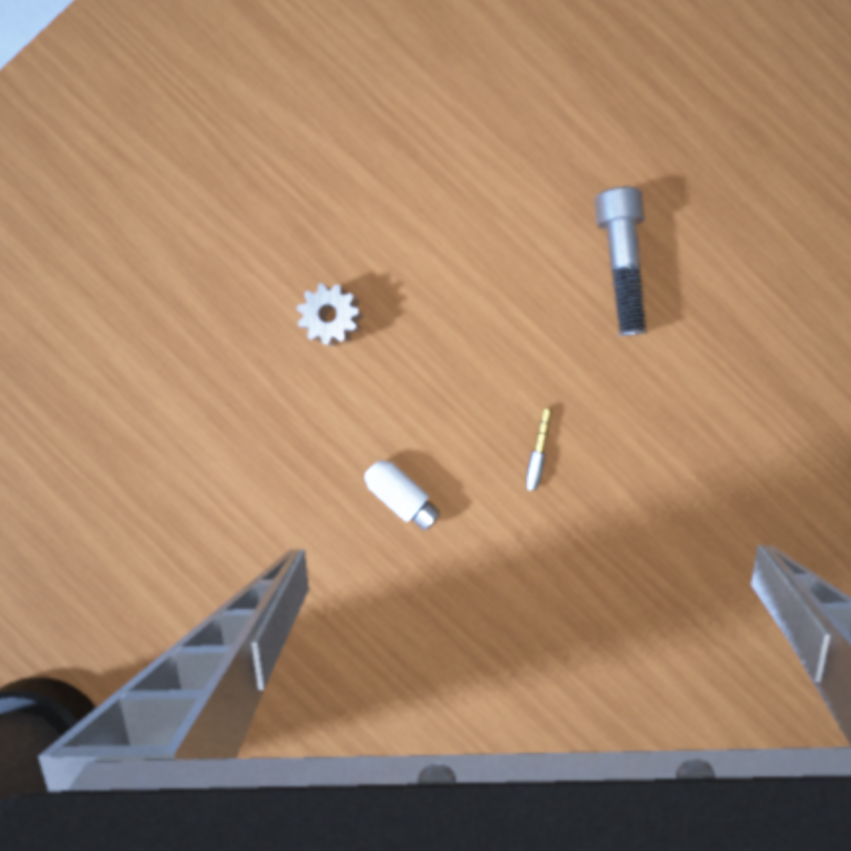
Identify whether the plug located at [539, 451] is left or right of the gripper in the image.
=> right
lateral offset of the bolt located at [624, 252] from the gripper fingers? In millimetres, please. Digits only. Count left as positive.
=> -75
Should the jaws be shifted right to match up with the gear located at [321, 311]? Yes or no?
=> no
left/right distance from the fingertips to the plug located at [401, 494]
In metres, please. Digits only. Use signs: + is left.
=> 0.066
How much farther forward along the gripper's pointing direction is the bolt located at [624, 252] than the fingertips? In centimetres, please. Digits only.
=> 26.0
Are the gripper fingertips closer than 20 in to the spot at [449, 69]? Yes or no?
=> yes
